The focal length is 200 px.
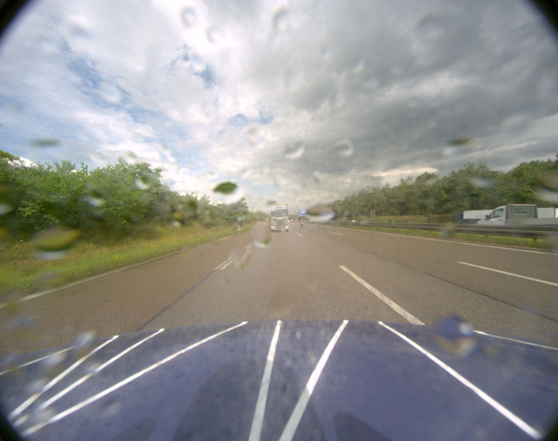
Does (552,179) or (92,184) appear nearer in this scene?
(92,184)

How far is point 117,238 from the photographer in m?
15.2

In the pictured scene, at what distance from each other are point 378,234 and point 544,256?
10824 mm

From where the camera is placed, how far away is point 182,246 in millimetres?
12582

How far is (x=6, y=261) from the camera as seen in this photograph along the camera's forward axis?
27.7 ft

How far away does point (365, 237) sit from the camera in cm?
1591

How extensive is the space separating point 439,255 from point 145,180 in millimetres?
25987

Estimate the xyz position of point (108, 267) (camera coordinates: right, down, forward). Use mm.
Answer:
(-6551, 1688, 7462)

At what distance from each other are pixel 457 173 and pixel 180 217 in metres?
93.1

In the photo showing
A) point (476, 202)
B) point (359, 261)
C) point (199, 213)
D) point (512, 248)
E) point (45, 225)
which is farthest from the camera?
point (476, 202)

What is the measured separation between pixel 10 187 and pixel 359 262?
18629 mm

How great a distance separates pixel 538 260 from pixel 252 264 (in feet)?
32.8

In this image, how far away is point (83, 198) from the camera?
13.1m

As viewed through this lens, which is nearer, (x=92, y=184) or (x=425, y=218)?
(x=92, y=184)

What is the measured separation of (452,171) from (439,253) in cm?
9072

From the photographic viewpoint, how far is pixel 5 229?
9825mm

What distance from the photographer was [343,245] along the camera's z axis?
11.7 metres

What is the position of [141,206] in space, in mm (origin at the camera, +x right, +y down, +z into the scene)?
(-11635, -1388, 16509)

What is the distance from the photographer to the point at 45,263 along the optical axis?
927 centimetres

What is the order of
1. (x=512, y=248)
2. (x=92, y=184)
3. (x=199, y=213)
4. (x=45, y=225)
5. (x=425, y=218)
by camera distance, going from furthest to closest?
(x=425, y=218) > (x=199, y=213) > (x=92, y=184) > (x=45, y=225) > (x=512, y=248)

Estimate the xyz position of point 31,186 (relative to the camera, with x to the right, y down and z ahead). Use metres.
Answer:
(-11.97, -1.72, 9.42)

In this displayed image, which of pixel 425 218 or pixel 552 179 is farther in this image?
pixel 425 218

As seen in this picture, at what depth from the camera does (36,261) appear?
9305 mm
